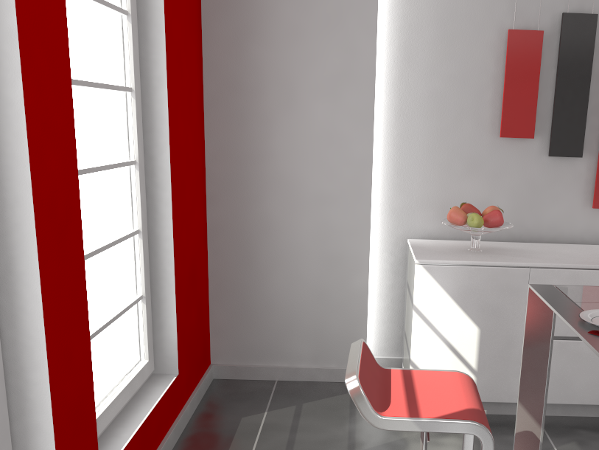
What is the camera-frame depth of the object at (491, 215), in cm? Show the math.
Edges: (493, 205), (493, 227)
Actual size across the view ~ 12.4 cm
Apparent size = 227 - 205 = 22 px
Focal length ~ 650 px
Depth = focal length * actual size / apparent size = 650 * 12.4 / 22 = 366.4 cm
